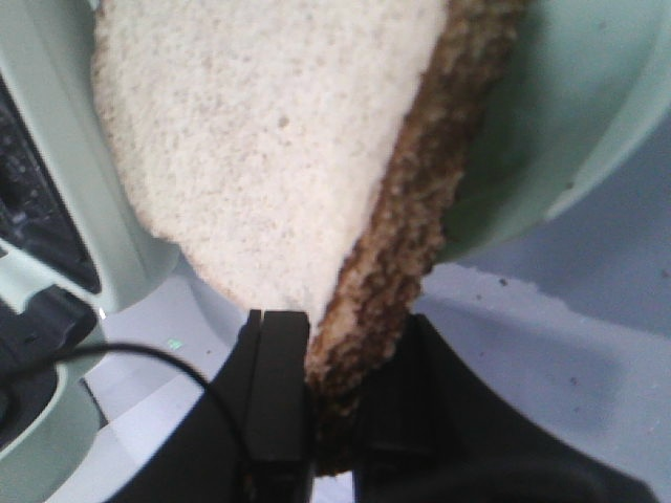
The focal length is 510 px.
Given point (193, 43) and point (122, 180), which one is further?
point (122, 180)

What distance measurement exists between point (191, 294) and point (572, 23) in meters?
0.246

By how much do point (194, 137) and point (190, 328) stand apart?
0.203m

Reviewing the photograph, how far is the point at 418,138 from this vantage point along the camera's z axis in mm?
73

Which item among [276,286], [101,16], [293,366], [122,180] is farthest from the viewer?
[122,180]

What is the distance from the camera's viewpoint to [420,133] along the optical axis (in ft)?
0.238

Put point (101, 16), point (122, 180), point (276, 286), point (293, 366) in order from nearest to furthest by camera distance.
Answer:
point (293, 366) → point (276, 286) → point (101, 16) → point (122, 180)

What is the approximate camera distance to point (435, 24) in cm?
7.0

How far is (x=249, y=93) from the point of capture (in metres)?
0.120

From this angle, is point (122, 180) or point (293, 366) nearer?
point (293, 366)

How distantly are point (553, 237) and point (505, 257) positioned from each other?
1.5cm

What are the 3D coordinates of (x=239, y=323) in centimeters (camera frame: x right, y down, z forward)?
(-4.9, 4.8, 26.3)

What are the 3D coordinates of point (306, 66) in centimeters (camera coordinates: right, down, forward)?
(-0.6, -3.2, 10.3)

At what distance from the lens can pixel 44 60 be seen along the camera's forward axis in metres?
0.165

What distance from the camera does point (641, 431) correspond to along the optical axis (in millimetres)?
127

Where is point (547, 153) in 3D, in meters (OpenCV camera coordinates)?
(0.041, -0.015, 0.101)

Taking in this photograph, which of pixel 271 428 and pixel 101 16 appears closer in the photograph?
pixel 271 428

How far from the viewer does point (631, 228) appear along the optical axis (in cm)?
10.7

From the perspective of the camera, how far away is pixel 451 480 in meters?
0.066

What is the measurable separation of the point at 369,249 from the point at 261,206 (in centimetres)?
5.4

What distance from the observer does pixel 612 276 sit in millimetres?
114

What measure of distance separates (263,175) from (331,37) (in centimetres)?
4.0
